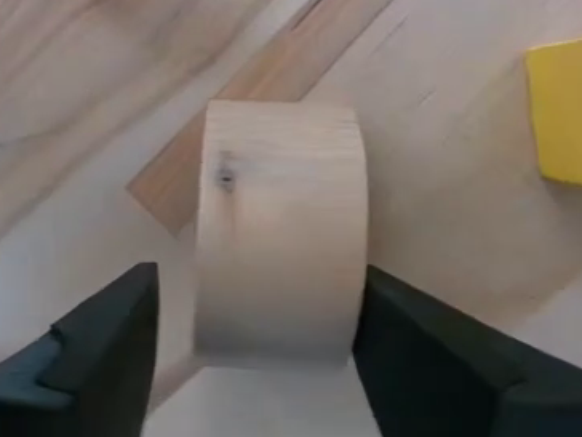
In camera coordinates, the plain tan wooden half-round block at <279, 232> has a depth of 9cm.
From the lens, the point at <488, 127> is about 12cm away.
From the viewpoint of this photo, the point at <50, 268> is 12cm away.
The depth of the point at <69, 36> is 10cm.
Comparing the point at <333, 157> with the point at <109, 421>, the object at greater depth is the point at <333, 157>.
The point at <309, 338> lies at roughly 10cm from the camera.
